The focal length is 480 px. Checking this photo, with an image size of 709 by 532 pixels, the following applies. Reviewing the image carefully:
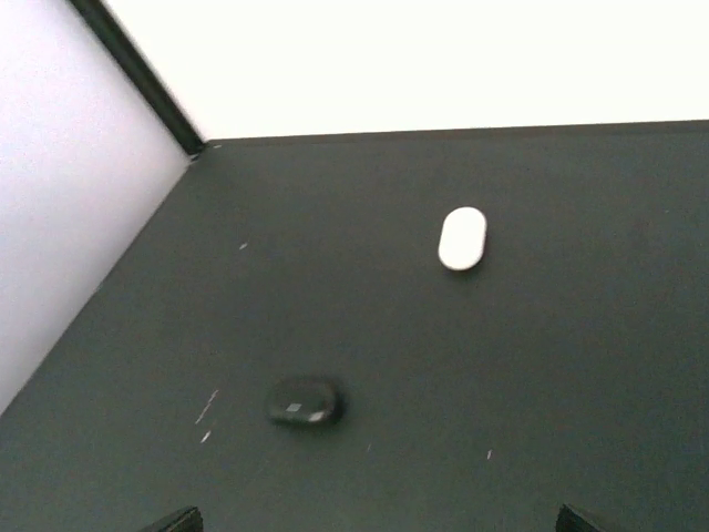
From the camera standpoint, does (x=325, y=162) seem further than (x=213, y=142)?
No

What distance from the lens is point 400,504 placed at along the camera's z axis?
332mm

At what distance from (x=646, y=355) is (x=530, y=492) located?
12.9 centimetres

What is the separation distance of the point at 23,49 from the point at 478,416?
2.155 feet

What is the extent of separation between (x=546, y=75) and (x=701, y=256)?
241mm

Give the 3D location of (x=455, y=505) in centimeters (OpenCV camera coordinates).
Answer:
(6.8, 16.2, 32.0)

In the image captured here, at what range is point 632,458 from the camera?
300mm

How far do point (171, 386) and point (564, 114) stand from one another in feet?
1.649

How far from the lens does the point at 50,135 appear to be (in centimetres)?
61.9

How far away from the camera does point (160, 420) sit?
453mm

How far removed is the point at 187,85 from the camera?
706 mm

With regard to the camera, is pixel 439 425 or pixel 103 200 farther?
pixel 103 200

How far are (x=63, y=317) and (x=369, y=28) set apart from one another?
543 millimetres

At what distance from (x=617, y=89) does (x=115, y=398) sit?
0.598 meters

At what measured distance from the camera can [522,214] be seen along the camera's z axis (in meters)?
0.454

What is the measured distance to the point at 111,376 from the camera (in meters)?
0.513

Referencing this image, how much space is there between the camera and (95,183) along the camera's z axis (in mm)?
677

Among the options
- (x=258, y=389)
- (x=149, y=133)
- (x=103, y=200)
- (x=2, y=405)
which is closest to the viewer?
(x=258, y=389)

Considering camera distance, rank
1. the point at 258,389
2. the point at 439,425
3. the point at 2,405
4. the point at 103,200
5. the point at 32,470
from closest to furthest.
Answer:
the point at 439,425 < the point at 258,389 < the point at 32,470 < the point at 2,405 < the point at 103,200

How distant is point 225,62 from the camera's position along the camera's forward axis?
64.0 centimetres

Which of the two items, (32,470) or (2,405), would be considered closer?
(32,470)

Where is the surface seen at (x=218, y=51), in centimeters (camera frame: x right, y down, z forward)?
(-17.7, -28.1, 63.0)

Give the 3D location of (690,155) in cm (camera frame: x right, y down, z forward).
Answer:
(30.8, -10.1, 42.8)
